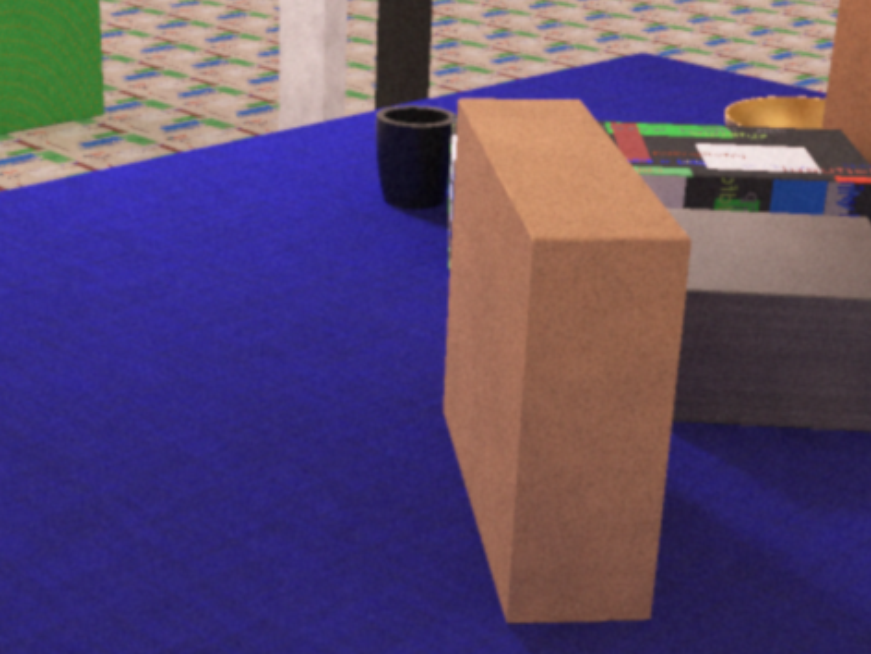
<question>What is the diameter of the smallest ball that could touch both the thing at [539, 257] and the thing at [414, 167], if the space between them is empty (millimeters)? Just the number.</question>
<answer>279</answer>
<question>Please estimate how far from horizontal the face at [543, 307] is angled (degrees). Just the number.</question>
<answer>90</answer>
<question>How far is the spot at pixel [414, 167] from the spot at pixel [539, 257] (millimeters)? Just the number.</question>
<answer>463</answer>
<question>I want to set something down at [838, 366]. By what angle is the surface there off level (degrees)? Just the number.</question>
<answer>90</answer>
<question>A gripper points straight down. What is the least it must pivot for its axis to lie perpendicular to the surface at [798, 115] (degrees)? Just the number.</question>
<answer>64</answer>
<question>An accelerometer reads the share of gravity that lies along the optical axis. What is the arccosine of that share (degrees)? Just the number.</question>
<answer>69</answer>
